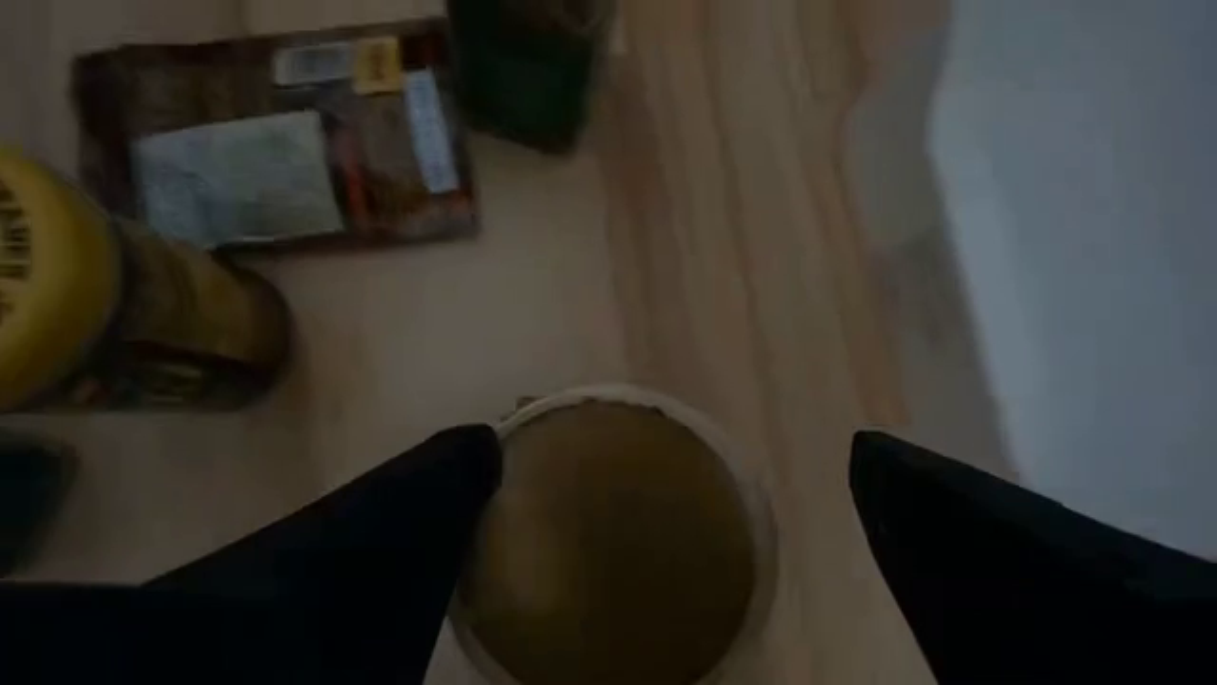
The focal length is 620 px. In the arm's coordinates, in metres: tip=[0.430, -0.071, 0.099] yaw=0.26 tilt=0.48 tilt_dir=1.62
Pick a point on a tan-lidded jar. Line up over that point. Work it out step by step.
Tan-lidded jar: at (617, 537)
Going straight down, the gripper lands at: (673, 449)
Gap right in the picture ≈ -0.010 m
Gap up in the picture ≈ -0.014 m
Picture right, in the arm's axes = (cos(yaw), sin(yaw)) = (cos(0.26), sin(0.26)) = (0.966, 0.257)
Picture up, in the arm's axes = (-sin(yaw), cos(yaw)) = (-0.257, 0.966)
Move = gap right × picture right + gap up × picture up = -0.010 × (0.966, 0.257) + (-0.014) × (-0.257, 0.966) = (-0.006, -0.016) m
Goal = tip + move = (0.430, -0.071) + (-0.006, -0.016) = (0.424, -0.087) m
Distance to move = √((-0.006)² + (-0.016)²) = 0.017 m
Lined up already (within 0.02 m)? 0.017 < 0.02, so yes
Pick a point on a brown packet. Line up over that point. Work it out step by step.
Brown packet: at (286, 139)
Going straight down, the gripper lands at: (673, 449)
Gap right in the picture ≈ -0.107 m
Gap up in the picture ≈ 0.093 m
Picture right, in the arm's axes = (cos(yaw), sin(yaw)) = (cos(0.26), sin(0.26)) = (0.966, 0.257)
Picture up, in the arm's axes = (-sin(yaw), cos(yaw)) = (-0.257, 0.966)
Move = gap right × picture right + gap up × picture up = -0.107 × (0.966, 0.257) + 0.093 × (-0.257, 0.966) = (-0.127, 0.062) m
Goal = tip + move = (0.430, -0.071) + (-0.127, 0.062) = (0.303, -0.009) m
Distance to move = √((-0.127)² + 0.062²) = 0.141 m
Lined up already (within 0.02 m)? 0.141 ≥ 0.02, so no
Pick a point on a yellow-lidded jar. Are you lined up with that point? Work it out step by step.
Yellow-lidded jar: at (78, 286)
Going straight down, the gripper lands at: (673, 449)
Gap right in the picture ≈ -0.104 m
Gap up in the picture ≈ 0.028 m
Picture right, in the arm's axes = (cos(yaw), sin(yaw)) = (cos(0.26), sin(0.26)) = (0.966, 0.257)
Picture up, in the arm's axes = (-sin(yaw), cos(yaw)) = (-0.257, 0.966)
Move = gap right × picture right + gap up × picture up = -0.104 × (0.966, 0.257) + 0.028 × (-0.257, 0.966) = (-0.108, 0.000) m
Goal = tip + move = (0.430, -0.071) + (-0.108, 0.000) = (0.322, -0.071) m
Distance to move = √((-0.108)² + 0.000²) = 0.108 m
Lined up (within 0.02 m)? 0.108 ≥ 0.02, so no
